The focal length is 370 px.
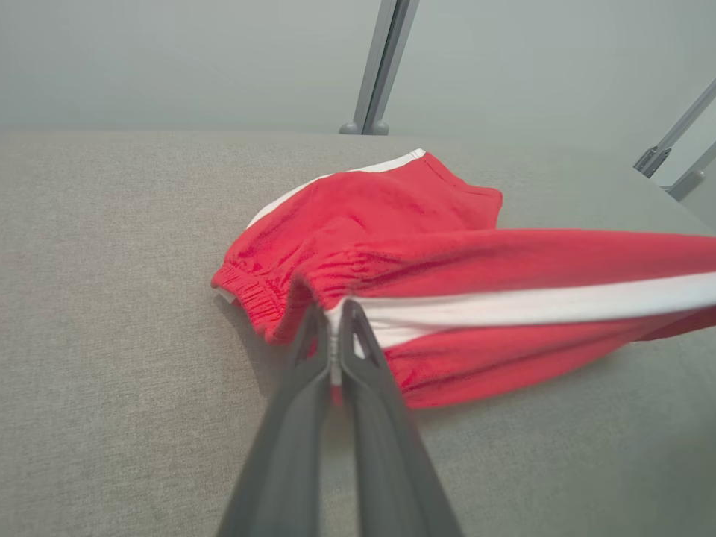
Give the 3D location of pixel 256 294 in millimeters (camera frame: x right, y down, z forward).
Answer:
(-66, 17, 236)

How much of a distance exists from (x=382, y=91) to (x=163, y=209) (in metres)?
0.60

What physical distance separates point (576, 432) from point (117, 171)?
1.434 ft

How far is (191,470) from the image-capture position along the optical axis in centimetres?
18.6

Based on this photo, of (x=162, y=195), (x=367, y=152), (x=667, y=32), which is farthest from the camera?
(x=667, y=32)

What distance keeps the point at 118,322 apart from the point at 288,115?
593 millimetres

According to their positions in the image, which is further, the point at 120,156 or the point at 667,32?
the point at 667,32

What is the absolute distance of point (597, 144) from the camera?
3.561 ft

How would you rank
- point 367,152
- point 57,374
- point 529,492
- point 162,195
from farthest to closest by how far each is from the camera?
point 367,152 → point 162,195 → point 529,492 → point 57,374

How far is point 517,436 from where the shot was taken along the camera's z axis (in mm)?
246

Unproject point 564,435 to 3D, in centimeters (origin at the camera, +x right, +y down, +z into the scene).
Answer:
(14.7, 11.8, 25.6)

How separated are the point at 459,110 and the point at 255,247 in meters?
0.74

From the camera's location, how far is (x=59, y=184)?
0.985 ft

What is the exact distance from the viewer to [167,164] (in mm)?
351

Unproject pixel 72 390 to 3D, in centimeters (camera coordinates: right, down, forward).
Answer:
(-16.2, 6.9, 19.4)

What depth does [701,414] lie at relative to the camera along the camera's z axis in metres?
0.30

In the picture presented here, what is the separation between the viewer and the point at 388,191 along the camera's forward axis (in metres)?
0.36

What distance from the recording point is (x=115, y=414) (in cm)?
19.2

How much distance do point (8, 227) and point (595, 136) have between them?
1.28 metres

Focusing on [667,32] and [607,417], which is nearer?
[607,417]

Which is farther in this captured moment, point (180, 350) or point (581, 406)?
point (581, 406)

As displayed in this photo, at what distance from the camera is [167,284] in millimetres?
252

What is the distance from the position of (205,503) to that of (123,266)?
0.558ft
